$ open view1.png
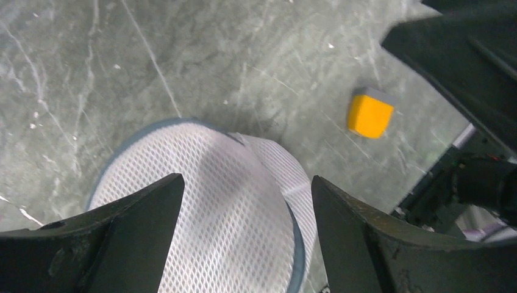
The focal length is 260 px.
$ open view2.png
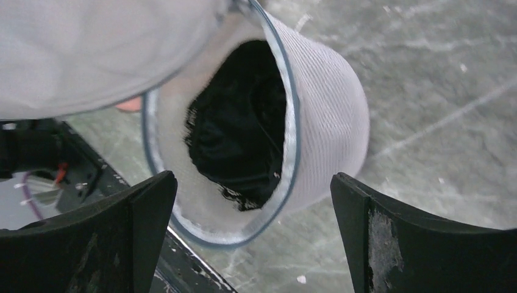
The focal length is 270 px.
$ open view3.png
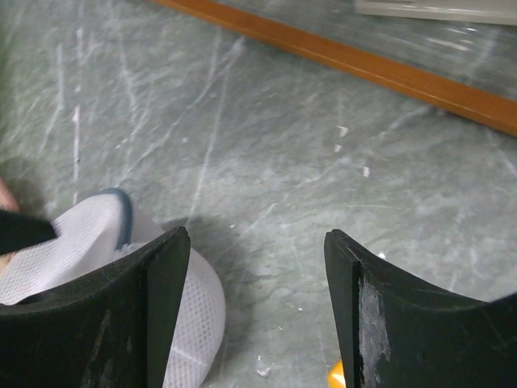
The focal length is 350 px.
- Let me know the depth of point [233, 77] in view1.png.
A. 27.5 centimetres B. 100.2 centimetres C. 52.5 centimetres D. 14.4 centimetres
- A.
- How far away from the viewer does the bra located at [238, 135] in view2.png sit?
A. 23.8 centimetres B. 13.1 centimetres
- A.
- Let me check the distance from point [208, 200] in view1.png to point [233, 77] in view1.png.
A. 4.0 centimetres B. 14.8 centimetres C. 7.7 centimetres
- B.
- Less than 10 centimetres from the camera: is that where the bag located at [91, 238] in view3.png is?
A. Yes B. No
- B.
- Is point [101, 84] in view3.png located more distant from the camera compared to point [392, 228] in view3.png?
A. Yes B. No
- A.
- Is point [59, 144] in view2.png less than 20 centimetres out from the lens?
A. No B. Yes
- A.
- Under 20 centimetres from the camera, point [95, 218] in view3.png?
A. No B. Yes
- A.
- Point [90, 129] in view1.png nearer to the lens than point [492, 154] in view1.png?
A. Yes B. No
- A.
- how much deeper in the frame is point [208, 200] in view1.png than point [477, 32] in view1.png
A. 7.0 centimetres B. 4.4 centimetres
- A.
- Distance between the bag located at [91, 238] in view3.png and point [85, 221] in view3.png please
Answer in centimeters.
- 2.0 centimetres.
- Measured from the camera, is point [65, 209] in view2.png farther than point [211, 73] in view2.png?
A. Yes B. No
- A.
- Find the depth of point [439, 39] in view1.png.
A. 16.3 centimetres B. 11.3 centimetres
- B.
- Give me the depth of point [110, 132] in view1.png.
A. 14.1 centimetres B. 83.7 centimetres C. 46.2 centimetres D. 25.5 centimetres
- D.
